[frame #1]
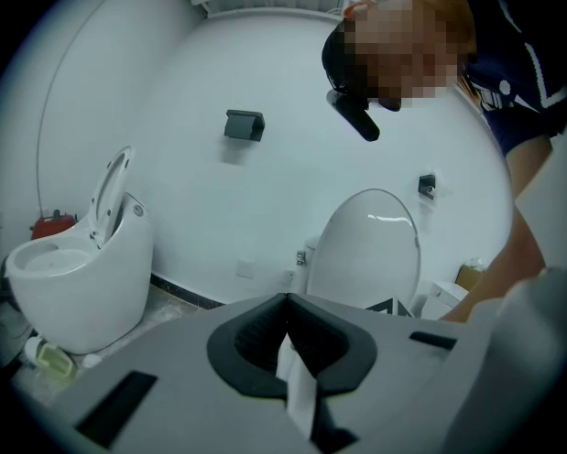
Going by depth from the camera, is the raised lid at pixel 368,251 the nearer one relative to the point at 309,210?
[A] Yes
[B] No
[A]
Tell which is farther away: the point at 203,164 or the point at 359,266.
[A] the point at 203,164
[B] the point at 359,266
[A]
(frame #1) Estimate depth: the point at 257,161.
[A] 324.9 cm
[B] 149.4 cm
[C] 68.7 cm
[C]
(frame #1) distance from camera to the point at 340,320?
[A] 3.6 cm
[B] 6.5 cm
[B]
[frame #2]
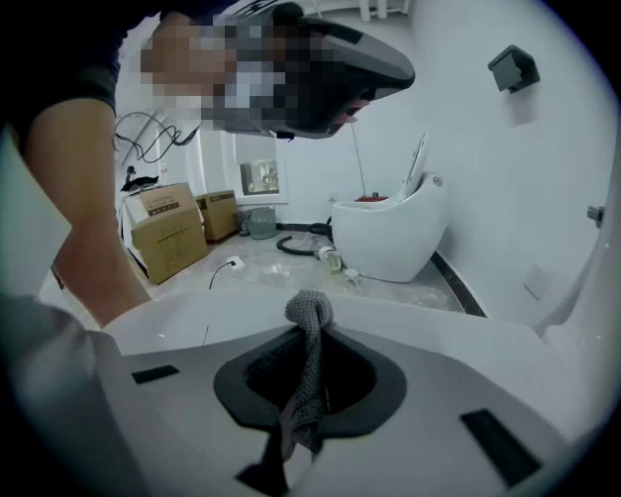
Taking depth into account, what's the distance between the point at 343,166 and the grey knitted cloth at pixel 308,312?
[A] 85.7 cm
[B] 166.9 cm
[B]
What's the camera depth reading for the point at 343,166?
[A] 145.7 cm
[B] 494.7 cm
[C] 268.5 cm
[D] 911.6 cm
[A]
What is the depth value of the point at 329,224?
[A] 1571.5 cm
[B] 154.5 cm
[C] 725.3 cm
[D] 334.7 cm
[B]
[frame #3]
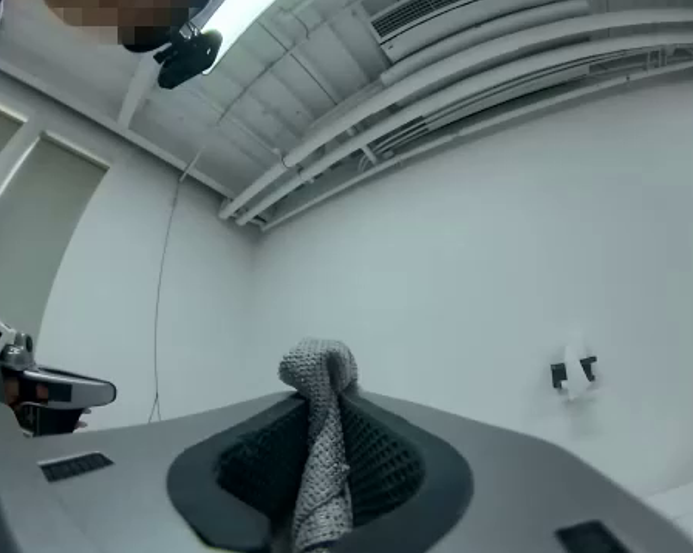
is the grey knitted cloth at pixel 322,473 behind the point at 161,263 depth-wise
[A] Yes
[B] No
[B]
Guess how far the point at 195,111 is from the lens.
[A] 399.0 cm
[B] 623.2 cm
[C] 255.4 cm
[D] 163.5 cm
[D]
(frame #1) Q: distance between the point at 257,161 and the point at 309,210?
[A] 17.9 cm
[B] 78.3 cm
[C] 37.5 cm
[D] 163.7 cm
[C]
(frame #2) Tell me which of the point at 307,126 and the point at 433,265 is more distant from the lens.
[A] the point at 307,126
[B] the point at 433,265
[B]
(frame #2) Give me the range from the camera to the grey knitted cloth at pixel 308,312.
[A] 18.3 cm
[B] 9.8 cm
[B]
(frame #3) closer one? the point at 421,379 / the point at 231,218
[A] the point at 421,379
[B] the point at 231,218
[A]
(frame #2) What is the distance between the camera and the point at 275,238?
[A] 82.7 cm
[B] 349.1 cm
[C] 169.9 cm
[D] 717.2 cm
[C]
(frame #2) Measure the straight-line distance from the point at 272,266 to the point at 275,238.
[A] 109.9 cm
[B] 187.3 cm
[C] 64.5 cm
[C]
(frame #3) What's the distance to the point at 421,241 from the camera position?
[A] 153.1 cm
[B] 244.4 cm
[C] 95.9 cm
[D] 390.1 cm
[A]
